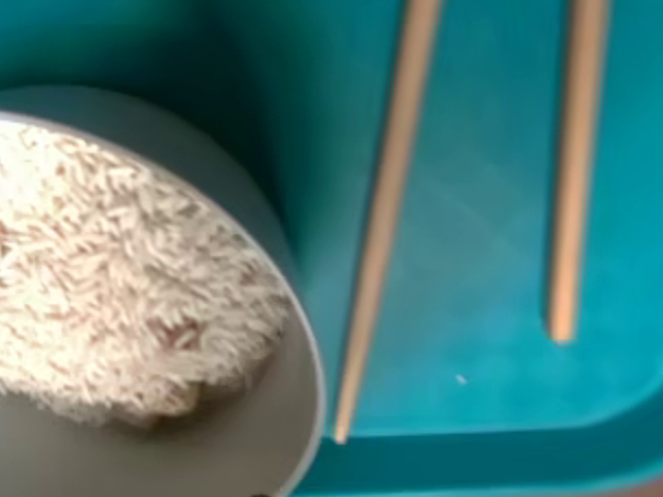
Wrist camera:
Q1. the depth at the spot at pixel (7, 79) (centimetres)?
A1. 16.6 cm.

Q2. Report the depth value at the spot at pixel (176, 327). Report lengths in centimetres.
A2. 17.9 cm.

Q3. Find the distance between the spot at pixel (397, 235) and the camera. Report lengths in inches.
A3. 7.1 in.

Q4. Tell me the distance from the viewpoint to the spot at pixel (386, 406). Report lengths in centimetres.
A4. 21.3 cm.

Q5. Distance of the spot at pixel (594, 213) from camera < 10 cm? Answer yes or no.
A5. No.

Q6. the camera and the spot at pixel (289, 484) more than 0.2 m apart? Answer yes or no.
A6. No.

